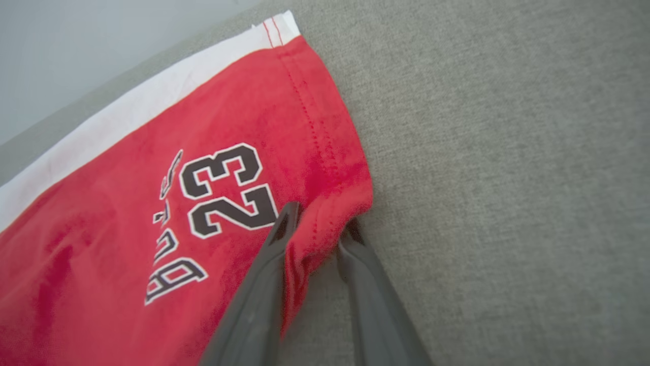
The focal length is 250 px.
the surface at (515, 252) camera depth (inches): 2.8
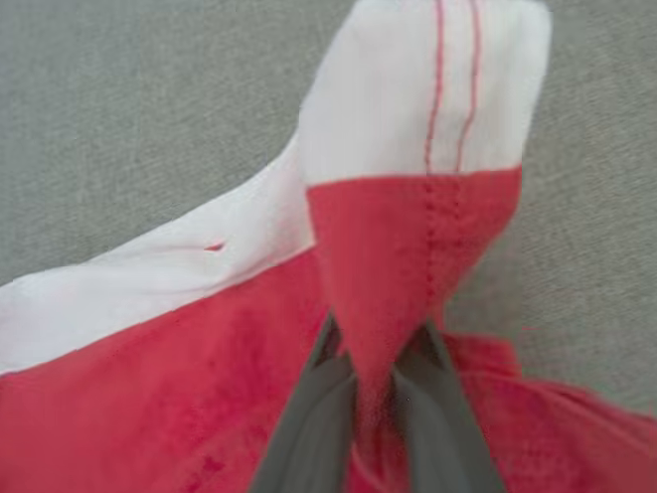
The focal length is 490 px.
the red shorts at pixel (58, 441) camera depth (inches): 6.3
